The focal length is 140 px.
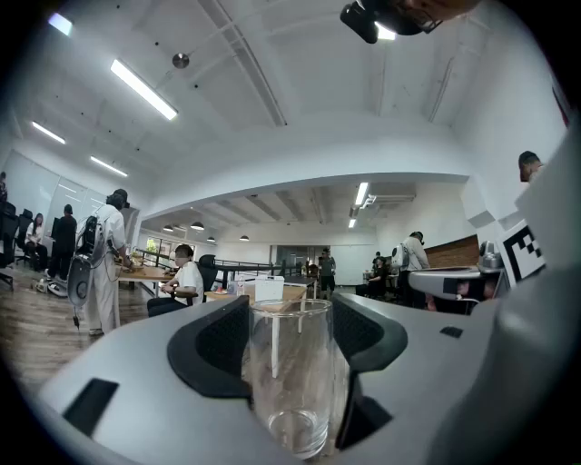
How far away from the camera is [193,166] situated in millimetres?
2875

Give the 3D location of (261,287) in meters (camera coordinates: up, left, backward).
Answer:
(-0.504, 0.226, -1.097)

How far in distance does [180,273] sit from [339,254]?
6.181 m

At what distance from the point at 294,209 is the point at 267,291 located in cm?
533.0

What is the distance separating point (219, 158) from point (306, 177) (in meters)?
2.100

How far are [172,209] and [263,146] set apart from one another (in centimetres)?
277.8

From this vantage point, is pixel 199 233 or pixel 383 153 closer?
pixel 383 153

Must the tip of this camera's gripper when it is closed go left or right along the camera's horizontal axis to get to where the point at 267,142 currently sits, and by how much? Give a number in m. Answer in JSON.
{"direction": "left", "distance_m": 0.375}

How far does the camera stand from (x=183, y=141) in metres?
2.503

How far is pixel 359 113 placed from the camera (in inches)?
65.47

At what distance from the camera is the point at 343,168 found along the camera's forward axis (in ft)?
5.056

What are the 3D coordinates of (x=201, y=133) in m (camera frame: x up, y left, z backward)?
(2.131, 1.965, -2.397)

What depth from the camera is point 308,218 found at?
6732 mm

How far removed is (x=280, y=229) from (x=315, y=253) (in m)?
2.154

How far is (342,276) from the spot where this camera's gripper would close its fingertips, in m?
6.732

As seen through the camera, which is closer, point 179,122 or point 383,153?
point 383,153

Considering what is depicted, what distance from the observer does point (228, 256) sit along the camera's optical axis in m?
7.120

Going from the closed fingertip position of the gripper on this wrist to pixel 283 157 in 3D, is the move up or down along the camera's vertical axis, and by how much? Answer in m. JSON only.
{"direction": "up", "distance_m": 1.114}

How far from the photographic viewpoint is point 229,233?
295.60 inches

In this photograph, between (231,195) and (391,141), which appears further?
(231,195)

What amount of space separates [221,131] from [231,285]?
3.028 m

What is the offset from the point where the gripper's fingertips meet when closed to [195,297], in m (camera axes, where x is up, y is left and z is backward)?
(-0.676, 0.985, -1.076)

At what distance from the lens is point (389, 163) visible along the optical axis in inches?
53.38

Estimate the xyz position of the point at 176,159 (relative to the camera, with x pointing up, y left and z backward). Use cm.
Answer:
(202.7, 327.6, -308.0)

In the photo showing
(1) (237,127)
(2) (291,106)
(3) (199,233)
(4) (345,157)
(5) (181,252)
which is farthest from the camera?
(3) (199,233)

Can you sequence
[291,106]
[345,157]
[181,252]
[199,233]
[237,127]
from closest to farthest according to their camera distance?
[181,252], [345,157], [291,106], [237,127], [199,233]

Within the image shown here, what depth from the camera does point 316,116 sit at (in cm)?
191.5
